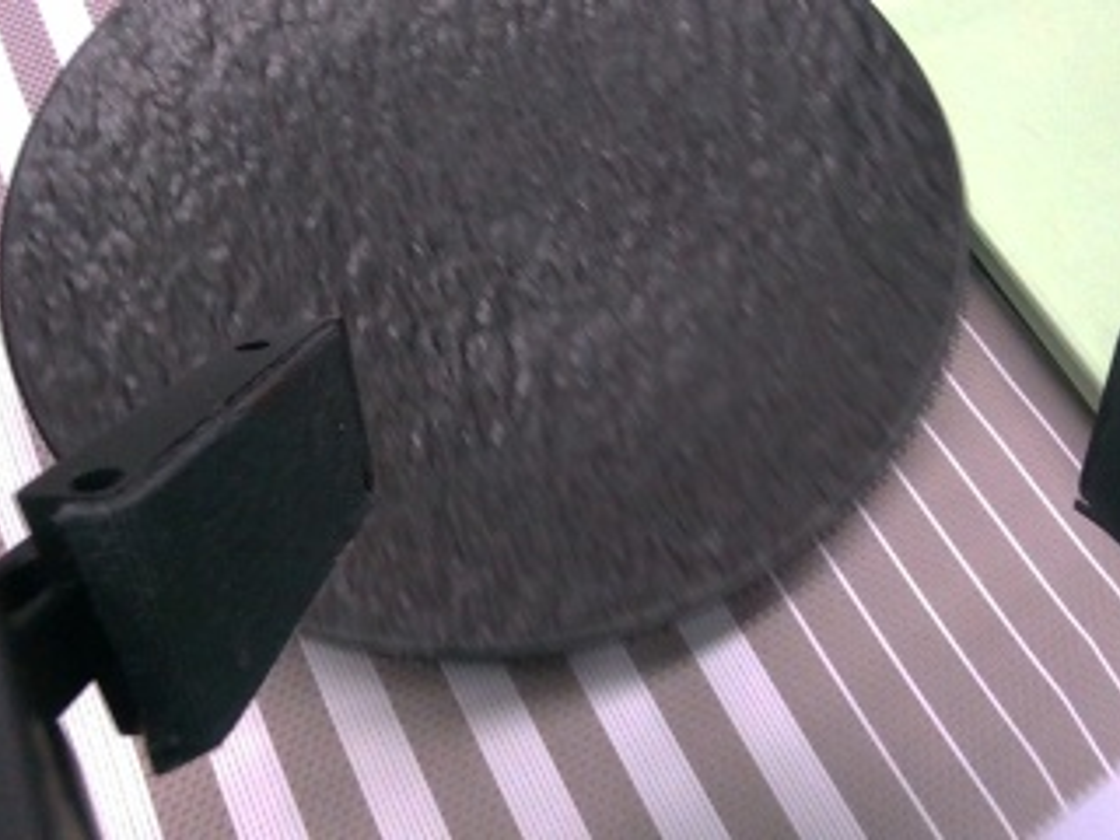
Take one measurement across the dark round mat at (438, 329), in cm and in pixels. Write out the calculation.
Real size ≈ 19.3 cm
Opposite edges: (5, 329), (953, 329)
Size in pixels = 953 - 5 = 948 px
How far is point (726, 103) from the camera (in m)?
0.190
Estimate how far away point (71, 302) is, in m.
0.155
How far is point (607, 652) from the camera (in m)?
0.152
